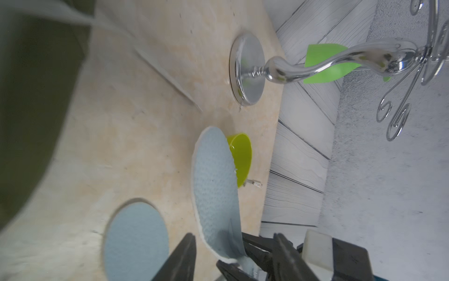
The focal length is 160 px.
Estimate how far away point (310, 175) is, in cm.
65.9
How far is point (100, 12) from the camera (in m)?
0.15
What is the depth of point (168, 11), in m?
0.21
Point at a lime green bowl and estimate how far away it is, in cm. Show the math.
Pixel: (239, 141)
Endpoints: (237, 134), (247, 177)
Size in pixels = √((247 − 237)² + (177 − 134)²) = 44 px
Real size ≈ 9.5 cm
Distance = focal length × real size ÷ size in pixels = 160 × 9.5 ÷ 44 = 34.5 cm
